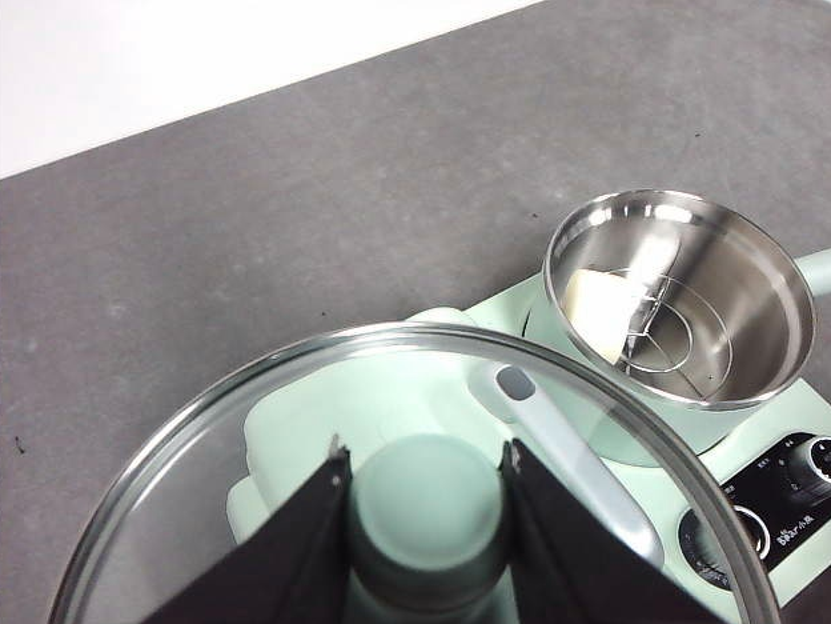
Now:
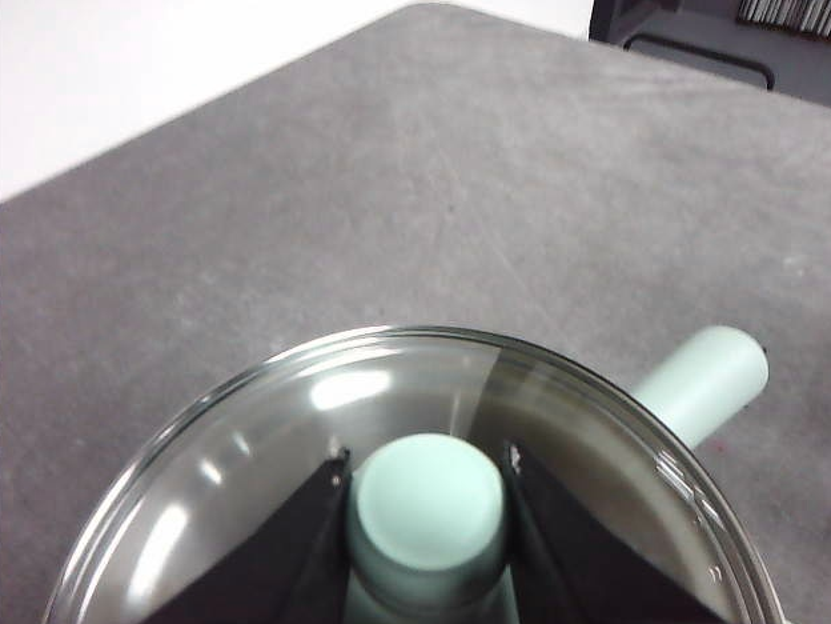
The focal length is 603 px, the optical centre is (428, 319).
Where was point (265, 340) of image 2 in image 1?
[553, 189]
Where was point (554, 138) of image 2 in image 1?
[797, 101]
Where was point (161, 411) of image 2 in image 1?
[489, 210]
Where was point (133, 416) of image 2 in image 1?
[473, 208]
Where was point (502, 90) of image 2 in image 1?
[767, 48]
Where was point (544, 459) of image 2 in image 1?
moved
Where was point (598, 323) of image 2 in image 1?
[779, 243]
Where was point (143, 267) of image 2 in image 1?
[482, 119]
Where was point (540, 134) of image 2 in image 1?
[786, 94]
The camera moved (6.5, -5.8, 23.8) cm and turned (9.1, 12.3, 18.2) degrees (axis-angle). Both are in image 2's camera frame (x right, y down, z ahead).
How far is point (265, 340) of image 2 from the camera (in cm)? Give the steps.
In image 1: (553, 189)
Lens distortion: small
Without the rotation = (553, 189) rotated by (-9.1, -12.3, -18.2) degrees = (392, 276)
Parallax in x = 392 - 265 = 127 px
Pixels from centre = 392 - 428 = -36 px
Depth = (focal length · move right - pixels from centre · move ahead) / parallax = (603 · 6.5 - (-36) · 23.8) / 127 = (3919.5 - (-856.8)) / 127 = 4776.3 / 127 = 37.6 cm
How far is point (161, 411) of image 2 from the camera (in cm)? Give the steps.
In image 1: (489, 210)
Lens distortion: small
Without the rotation = (489, 210) rotated by (-9.1, -12.3, -18.2) degrees = (339, 312)
Parallax in x = 339 - 161 = 178 px
Pixels from centre = 339 - 428 = -89 px
Depth = (focal length · move right - pixels from centre · move ahead) / parallax = (603 · 6.5 - (-89) · 23.8) / 178 = (3919.5 - (-2118.2)) / 178 = 6037.7 / 178 = 33.9 cm
